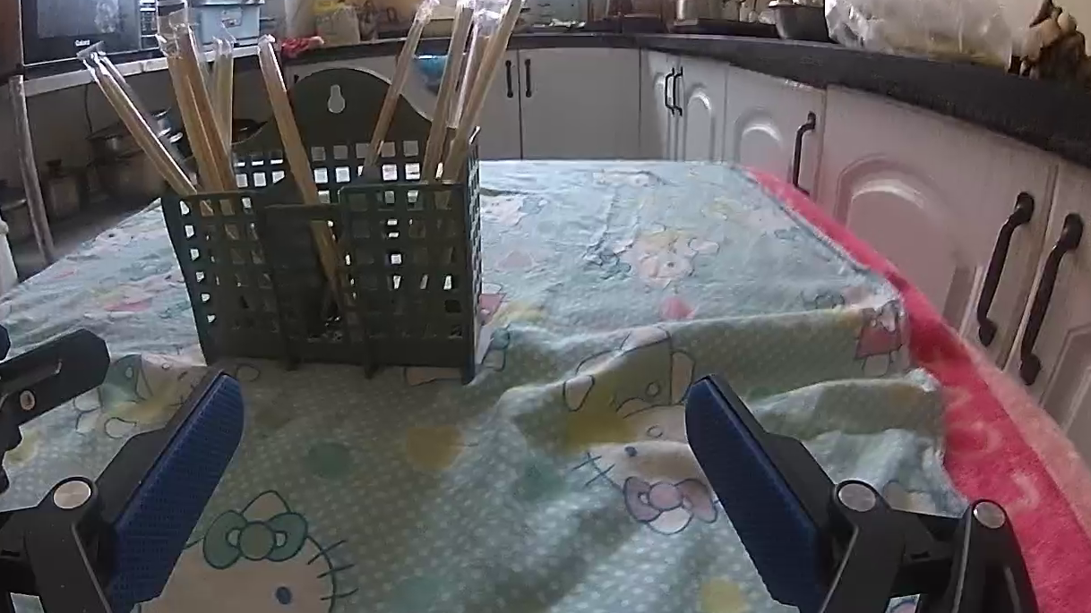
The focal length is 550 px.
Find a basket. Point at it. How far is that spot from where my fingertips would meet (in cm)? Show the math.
Where the fingertips would meet: at (469, 379), depth ≈ 12.9 cm
Basket: at (407, 234), depth ≈ 27.0 cm
Ahead = object depth - fingertip depth = 27.0 - 12.9 = 14.1 cm
Right of the fingertips ≈ -3.0 cm
Down from the fingertips ≈ -3.3 cm
Straight-line distance = √(ahead² + right² + down²) = √(14.1² + (-3.0)² + (-3.3)²) = 14.8 cm
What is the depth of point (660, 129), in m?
1.53
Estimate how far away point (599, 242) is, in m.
0.45
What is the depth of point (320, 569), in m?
0.17
